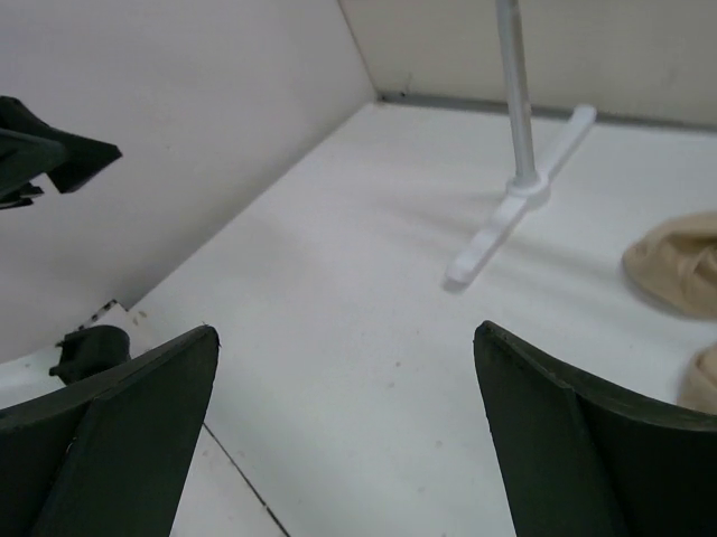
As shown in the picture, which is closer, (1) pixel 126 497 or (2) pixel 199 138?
(1) pixel 126 497

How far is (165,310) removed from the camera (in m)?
0.785

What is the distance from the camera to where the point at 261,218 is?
866 millimetres

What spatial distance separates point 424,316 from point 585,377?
469 millimetres

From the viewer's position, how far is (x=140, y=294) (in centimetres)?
90.9

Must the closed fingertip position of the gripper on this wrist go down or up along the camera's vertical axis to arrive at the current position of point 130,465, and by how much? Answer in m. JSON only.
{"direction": "down", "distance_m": 0.022}

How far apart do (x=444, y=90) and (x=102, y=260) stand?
2.475 ft

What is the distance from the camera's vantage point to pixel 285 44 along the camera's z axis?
2.927 ft

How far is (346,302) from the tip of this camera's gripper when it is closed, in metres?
0.479

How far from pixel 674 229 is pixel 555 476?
0.486 m

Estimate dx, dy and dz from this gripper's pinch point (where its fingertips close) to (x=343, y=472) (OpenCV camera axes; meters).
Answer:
(-0.013, 0.193, 0.315)

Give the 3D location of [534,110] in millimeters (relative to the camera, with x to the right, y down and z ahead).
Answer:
(303, -281, 764)

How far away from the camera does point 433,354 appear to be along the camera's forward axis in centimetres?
51.8

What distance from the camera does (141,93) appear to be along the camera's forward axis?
76.9 centimetres

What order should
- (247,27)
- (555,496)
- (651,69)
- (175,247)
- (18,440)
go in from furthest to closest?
(175,247), (247,27), (651,69), (555,496), (18,440)

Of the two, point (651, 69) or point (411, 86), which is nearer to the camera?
point (651, 69)

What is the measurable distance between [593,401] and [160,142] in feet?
2.910

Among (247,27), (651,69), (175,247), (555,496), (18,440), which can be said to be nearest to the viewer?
(18,440)

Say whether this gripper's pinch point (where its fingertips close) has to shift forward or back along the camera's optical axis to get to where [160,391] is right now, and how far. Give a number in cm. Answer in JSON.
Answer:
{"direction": "back", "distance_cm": 4.4}

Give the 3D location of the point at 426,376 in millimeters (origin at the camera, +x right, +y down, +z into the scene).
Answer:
(74, 119, 502)

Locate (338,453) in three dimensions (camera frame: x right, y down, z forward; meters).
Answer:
(-0.024, 0.198, 0.480)

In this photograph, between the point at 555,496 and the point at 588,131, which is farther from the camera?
the point at 588,131

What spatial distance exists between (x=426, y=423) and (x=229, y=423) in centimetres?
25.9

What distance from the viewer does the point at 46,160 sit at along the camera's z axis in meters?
0.349

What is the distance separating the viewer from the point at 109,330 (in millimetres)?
564

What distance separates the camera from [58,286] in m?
0.808

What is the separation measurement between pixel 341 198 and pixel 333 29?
41.4 centimetres
